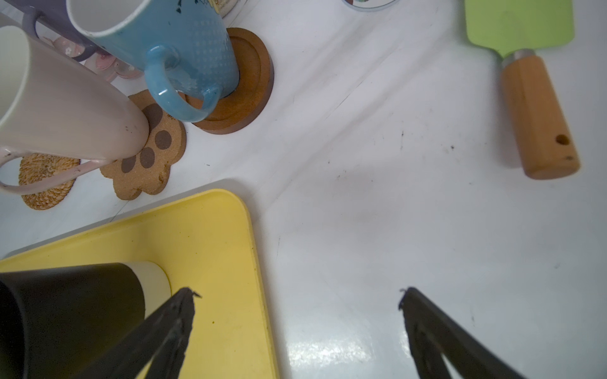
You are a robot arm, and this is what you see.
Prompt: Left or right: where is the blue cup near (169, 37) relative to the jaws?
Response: Easy: left.

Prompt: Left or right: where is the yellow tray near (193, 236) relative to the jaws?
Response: Easy: left.

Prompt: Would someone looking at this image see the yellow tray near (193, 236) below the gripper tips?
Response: No.

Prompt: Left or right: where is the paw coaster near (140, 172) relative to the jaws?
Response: Easy: left.

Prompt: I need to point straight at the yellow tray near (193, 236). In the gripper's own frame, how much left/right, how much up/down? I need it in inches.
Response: It's 3.9 inches left and 2.1 inches down in the gripper's frame.

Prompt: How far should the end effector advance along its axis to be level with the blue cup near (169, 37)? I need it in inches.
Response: Roughly 3.8 inches ahead of the tips.

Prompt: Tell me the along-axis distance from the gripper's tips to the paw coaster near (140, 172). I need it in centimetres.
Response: 15.5 centimetres ahead.

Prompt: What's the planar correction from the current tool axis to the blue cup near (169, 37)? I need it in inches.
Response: The sideways and vertical offset from the gripper's axis to the blue cup near (169, 37) is 3.0 inches left and 4.0 inches up.

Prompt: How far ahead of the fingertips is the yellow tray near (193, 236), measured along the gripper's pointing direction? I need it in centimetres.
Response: The yellow tray near (193, 236): 10.4 centimetres.

